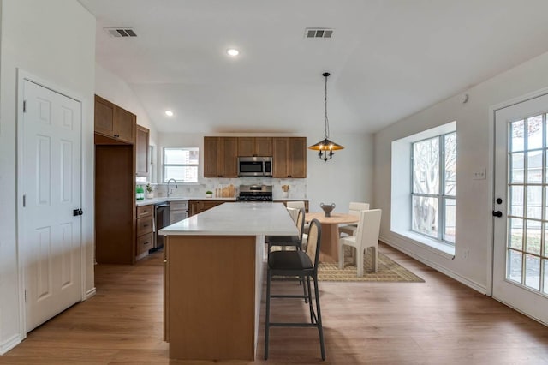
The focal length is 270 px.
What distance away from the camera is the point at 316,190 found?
603 cm

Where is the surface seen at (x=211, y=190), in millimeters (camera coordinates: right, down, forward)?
(-1423, 184, 6020)

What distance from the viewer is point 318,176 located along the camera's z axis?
605 cm

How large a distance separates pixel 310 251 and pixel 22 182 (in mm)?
2226

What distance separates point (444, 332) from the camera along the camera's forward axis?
2.11 m

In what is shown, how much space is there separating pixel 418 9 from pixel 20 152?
3.45 metres

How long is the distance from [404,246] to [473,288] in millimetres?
1533

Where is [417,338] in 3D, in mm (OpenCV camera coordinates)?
(1090, 1187, 2023)

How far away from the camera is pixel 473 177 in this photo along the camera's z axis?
302 centimetres

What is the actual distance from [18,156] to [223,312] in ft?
6.10

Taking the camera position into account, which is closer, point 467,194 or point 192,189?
point 467,194

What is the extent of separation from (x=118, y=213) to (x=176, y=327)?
2.63 meters

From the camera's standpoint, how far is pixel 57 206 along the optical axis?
2.30m

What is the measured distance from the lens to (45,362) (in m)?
1.73

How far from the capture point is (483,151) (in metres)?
2.88

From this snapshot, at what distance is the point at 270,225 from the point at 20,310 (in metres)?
1.94

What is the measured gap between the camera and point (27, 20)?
2.04 meters

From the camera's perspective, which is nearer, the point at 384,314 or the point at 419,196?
the point at 384,314

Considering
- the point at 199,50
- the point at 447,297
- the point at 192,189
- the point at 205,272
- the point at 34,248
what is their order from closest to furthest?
the point at 205,272
the point at 34,248
the point at 447,297
the point at 199,50
the point at 192,189

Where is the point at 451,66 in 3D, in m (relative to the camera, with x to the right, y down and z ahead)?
(1.92, -1.26, 2.88)

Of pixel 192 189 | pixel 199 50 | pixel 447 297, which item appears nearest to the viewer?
pixel 447 297

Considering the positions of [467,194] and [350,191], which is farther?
[350,191]

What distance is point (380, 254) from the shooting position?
4383mm
